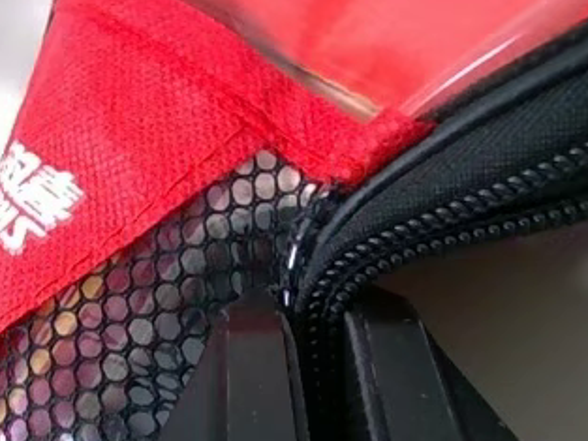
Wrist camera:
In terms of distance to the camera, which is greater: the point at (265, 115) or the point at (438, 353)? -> Looks like the point at (265, 115).
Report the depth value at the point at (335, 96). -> Somewhere near 115 mm.
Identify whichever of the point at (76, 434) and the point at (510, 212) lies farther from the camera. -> The point at (76, 434), I'd say.
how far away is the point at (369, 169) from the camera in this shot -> The depth is 87 mm.
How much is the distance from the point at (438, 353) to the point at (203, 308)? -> Somewhere around 36 mm.
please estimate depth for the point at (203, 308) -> The camera is 98 mm from the point at (203, 308).
